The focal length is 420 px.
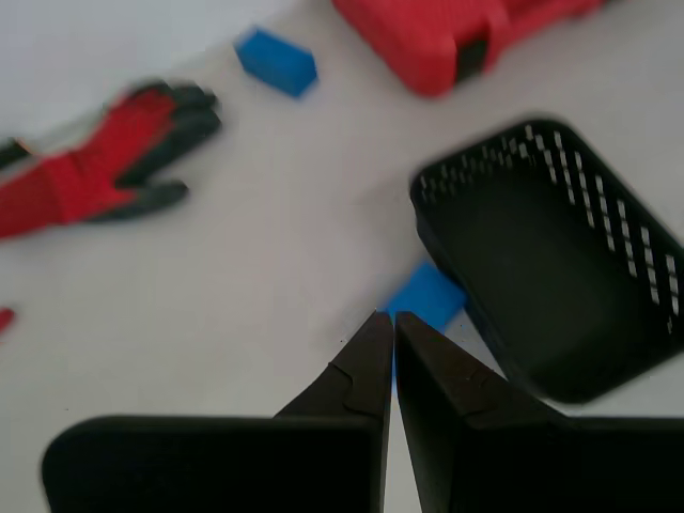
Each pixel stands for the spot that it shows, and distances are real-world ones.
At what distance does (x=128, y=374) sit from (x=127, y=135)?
24.3 cm

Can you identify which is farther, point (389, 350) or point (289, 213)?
point (289, 213)

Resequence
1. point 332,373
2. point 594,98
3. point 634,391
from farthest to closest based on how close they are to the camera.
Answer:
point 594,98 > point 634,391 > point 332,373

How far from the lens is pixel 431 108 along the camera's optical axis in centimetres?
42.9

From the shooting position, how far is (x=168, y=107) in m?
0.437

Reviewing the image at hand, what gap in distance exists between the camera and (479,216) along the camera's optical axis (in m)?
0.378

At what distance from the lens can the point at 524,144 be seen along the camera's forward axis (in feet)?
1.203

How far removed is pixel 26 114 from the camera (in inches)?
19.23

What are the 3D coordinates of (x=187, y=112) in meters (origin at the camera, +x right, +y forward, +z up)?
(-0.172, 0.433, 0.151)

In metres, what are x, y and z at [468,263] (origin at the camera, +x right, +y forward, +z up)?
(0.101, 0.364, -0.005)

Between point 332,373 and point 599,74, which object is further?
point 599,74

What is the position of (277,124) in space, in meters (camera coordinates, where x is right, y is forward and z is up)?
(-0.081, 0.447, 0.143)

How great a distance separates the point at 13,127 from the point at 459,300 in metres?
0.549

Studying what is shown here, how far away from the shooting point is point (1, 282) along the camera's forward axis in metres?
0.421

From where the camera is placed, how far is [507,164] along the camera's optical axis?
1.256 feet

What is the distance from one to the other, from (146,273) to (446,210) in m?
0.292

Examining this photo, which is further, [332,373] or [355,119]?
[355,119]

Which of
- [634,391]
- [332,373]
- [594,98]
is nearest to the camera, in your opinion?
[332,373]

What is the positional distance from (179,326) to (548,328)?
32.3 centimetres

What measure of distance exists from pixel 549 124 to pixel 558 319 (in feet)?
0.531

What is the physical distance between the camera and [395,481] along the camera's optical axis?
31.2 centimetres

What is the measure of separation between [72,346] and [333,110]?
0.347 metres

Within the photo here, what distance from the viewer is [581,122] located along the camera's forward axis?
403mm
